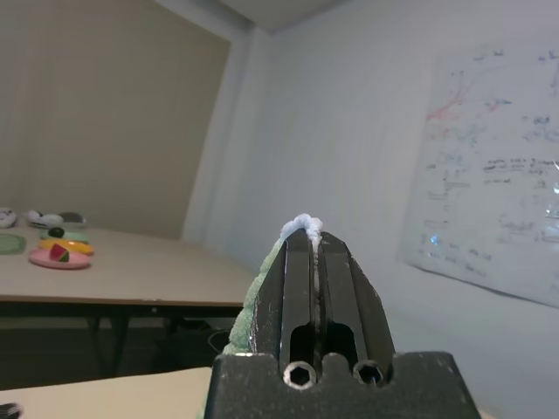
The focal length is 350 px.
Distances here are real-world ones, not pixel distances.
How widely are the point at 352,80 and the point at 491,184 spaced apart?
89.6 cm

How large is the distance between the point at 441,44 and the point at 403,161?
51.2 centimetres

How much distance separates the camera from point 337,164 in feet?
5.844

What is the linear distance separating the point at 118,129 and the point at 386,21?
1.585 m

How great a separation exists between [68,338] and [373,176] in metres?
1.849

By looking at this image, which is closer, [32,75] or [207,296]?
[207,296]

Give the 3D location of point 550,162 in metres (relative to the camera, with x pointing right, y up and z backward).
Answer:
(0.893, 0.149, -1.097)

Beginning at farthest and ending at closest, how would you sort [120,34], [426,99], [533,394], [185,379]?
[120,34] > [426,99] > [533,394] > [185,379]

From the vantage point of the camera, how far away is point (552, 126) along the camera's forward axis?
3.643 ft

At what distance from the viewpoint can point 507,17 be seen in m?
1.268

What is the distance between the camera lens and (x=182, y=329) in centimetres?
197.0

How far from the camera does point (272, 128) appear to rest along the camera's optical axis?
2.241m

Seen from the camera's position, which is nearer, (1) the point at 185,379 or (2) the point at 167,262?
(1) the point at 185,379

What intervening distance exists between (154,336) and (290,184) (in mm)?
1207

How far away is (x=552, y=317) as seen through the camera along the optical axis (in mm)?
1036

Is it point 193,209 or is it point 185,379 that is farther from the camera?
point 193,209

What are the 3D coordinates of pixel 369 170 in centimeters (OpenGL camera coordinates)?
(45.0, 18.0, -162.2)

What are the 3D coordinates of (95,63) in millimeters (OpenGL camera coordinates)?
(-1006, 818, -1909)

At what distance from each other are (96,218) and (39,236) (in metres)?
0.597

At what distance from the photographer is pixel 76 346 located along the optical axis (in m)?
1.827

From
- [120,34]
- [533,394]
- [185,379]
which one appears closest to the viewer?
[185,379]

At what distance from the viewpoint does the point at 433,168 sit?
1387mm

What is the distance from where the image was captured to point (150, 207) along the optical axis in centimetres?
218.8
